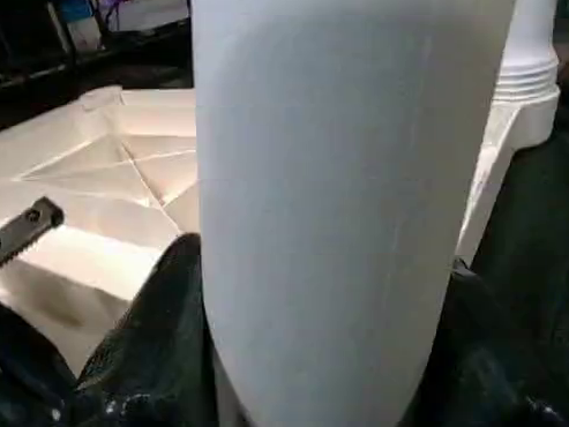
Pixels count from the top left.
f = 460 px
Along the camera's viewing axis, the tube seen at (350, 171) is 5.1 centimetres out.
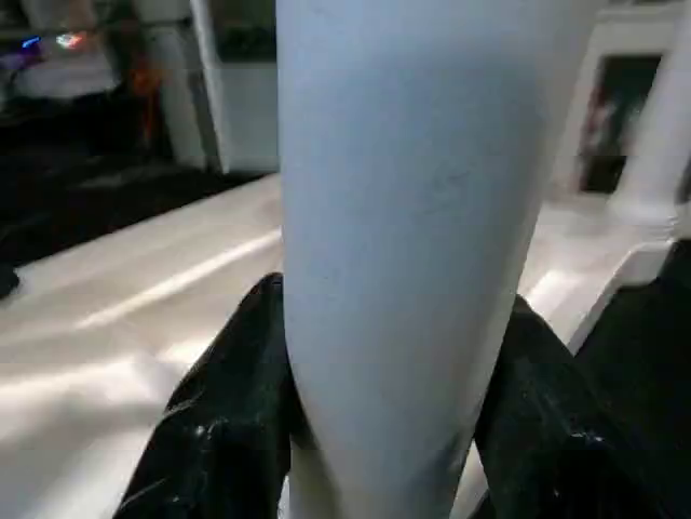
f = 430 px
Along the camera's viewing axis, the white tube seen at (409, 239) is 5.2 centimetres out.
